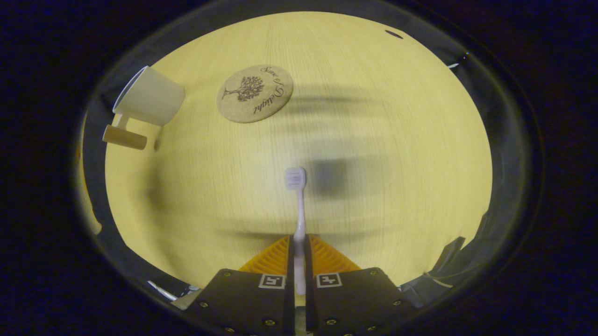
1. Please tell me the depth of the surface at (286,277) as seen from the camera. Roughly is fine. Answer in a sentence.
Looking through the camera, the surface at (286,277) is about 8 cm away.
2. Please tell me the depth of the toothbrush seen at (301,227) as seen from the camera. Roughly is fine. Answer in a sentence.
Looking through the camera, the toothbrush seen at (301,227) is about 16 cm away.
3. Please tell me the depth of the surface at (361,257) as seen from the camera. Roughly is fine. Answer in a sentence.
Looking through the camera, the surface at (361,257) is about 16 cm away.
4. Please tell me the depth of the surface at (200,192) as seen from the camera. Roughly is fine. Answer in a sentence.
Looking through the camera, the surface at (200,192) is about 18 cm away.
